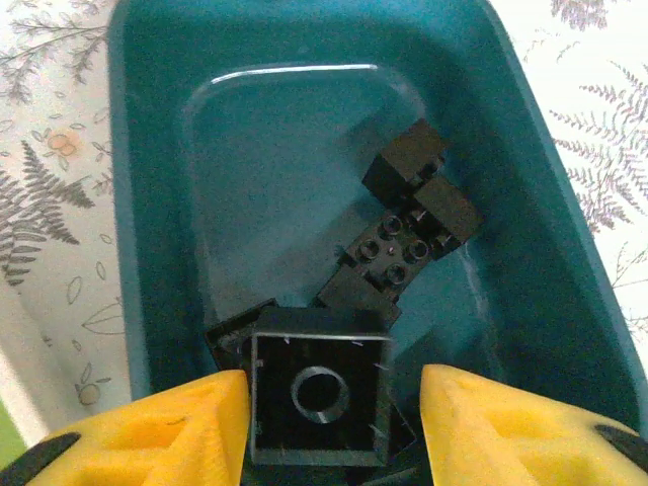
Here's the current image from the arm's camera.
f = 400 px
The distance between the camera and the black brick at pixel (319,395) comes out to 3.7 inches.
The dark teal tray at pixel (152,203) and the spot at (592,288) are 6.5 inches apart.
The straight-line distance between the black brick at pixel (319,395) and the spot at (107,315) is 4.9 inches.
